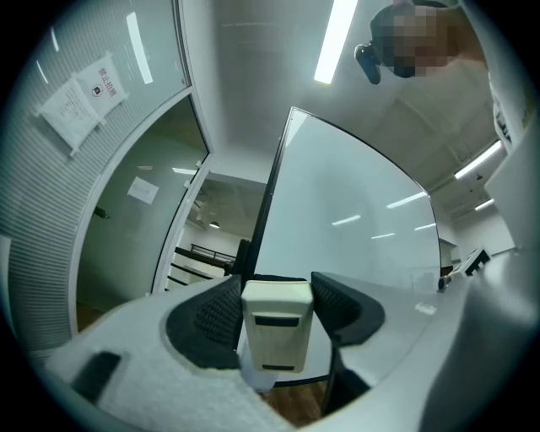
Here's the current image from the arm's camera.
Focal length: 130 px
Is the eraser seen at x=277, y=325 more in the foreground than pixel x=203, y=215?
=> Yes
How far back from the lens is pixel x=335, y=269? [centimeters] Number only.
=> 27.1
Does pixel x=192, y=202 or pixel x=338, y=211 sit farther from the camera?
=> pixel x=192, y=202
distance camera pixel x=218, y=244
[centimeters] Number only.
=> 391.9
